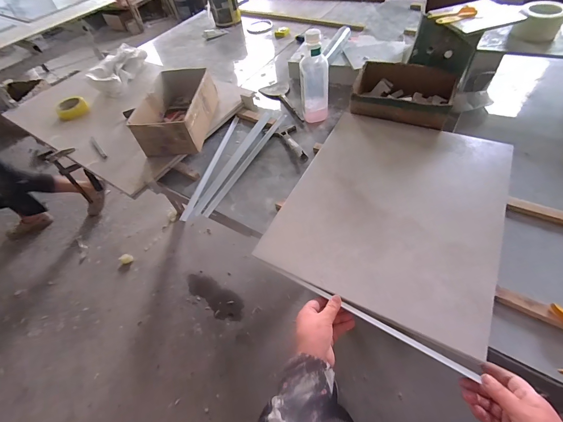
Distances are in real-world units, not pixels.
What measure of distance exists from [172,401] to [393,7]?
2.015m

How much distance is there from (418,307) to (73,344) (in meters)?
1.637

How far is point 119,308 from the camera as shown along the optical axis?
1.482m

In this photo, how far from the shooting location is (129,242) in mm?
1708

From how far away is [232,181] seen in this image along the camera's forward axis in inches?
30.44

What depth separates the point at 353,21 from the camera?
1246 millimetres

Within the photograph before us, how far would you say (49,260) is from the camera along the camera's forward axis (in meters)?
1.703

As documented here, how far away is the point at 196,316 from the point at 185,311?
0.204ft

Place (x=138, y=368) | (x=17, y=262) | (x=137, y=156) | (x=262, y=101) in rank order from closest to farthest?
(x=137, y=156) → (x=262, y=101) → (x=138, y=368) → (x=17, y=262)

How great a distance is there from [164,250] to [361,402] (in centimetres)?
127.8

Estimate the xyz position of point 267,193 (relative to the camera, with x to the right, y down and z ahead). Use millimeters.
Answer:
(-36, -46, 727)

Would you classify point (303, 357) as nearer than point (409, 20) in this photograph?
Yes

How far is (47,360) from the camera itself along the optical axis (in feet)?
4.423

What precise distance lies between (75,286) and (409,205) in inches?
71.42

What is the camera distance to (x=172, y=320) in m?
1.396

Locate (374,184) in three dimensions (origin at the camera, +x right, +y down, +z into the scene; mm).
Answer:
(220, -63, 660)

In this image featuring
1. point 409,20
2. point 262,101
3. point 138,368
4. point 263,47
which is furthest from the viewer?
point 263,47

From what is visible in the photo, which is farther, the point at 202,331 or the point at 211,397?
the point at 202,331

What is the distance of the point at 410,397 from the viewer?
1.129m

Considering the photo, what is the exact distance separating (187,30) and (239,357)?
5.400ft

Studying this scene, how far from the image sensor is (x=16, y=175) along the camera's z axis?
59.96 inches

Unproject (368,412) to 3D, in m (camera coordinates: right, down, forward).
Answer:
(0.351, 0.815, 1.123)

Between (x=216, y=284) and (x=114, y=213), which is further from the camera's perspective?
(x=114, y=213)
